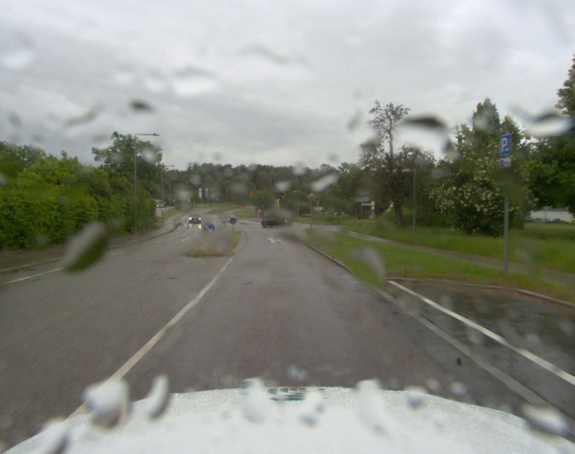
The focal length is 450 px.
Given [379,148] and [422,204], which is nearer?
[422,204]

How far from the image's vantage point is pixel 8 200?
17.8 meters

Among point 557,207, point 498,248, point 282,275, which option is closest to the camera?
point 282,275

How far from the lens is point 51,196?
22231mm

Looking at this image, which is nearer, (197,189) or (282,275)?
(282,275)

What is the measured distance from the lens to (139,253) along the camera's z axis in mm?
21745

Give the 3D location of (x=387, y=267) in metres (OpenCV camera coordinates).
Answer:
(2.64, 1.05, 11.92)

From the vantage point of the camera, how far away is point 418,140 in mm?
28309

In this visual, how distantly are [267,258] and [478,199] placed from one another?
10.4m

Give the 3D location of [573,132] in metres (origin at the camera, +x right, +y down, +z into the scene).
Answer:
(13.63, -4.44, 21.46)

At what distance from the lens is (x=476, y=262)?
12200 millimetres

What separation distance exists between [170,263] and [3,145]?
10.1m

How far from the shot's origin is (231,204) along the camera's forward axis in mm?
20008

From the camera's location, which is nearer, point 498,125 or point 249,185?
point 249,185

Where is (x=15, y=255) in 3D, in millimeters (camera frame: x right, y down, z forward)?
(-10918, 1116, 17922)

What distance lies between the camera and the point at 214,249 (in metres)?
20.1

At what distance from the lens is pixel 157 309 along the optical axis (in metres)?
7.92

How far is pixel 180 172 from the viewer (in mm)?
19304

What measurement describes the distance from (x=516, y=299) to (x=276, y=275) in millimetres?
6110

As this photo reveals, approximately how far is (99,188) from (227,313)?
25.0 m

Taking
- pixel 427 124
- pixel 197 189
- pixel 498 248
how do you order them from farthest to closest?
pixel 427 124
pixel 197 189
pixel 498 248

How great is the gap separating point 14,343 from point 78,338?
0.76 m

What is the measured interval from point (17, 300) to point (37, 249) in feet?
40.3
